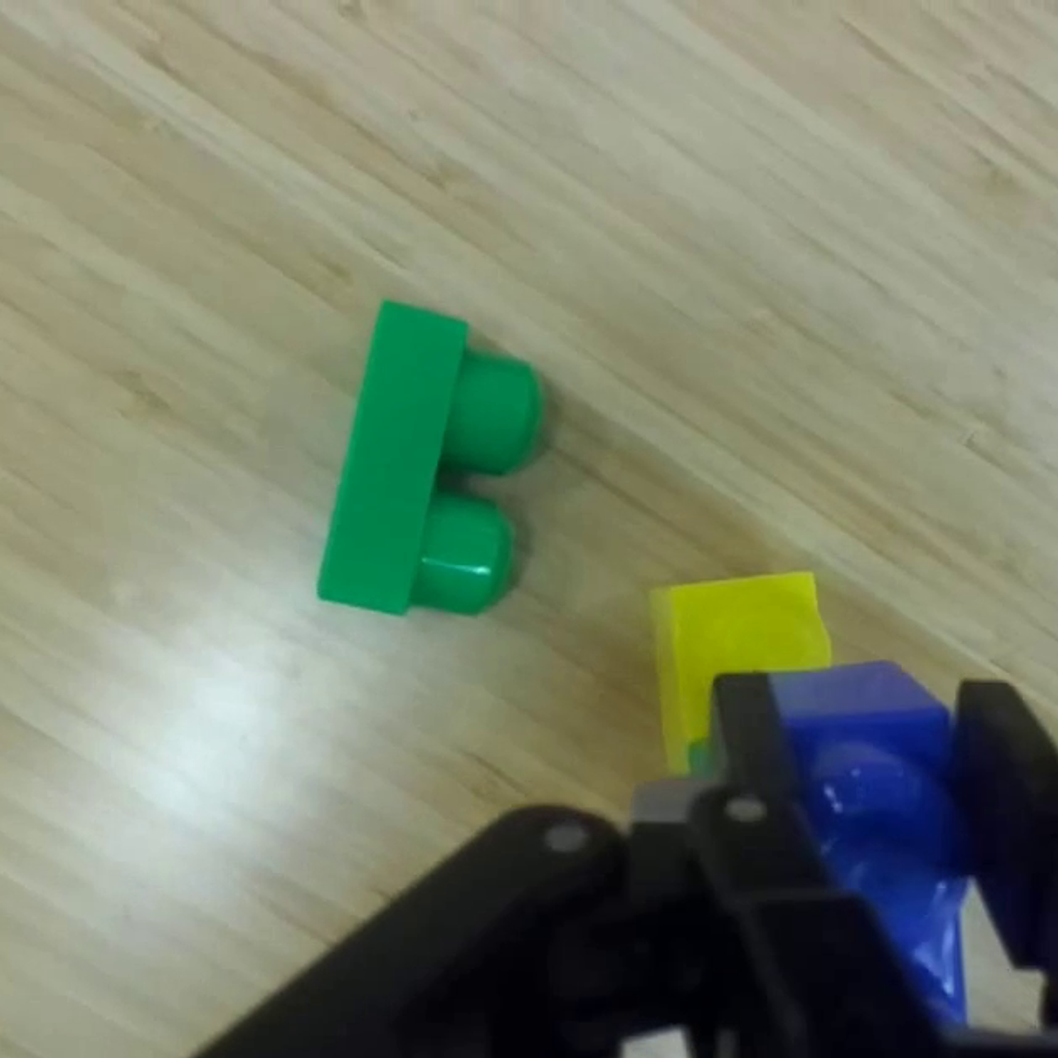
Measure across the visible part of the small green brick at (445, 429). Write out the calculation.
Physical size ≈ 5.9 cm
Edges: (407, 607), (467, 334)
Size in the image = √((467 - 407)² + (607 - 334)²) = 280 px
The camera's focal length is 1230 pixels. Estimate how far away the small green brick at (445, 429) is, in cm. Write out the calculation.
Depth = focal length · physical size / size in the image = 1230 · 5.9 / 280 = 25.9 cm
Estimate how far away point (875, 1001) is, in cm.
9.1
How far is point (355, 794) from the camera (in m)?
0.292
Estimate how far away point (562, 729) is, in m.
0.296
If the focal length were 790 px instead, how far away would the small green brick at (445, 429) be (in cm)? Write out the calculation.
Depth = focal length · physical size / size in the image = 790 · 5.9 / 280 = 16.6 cm
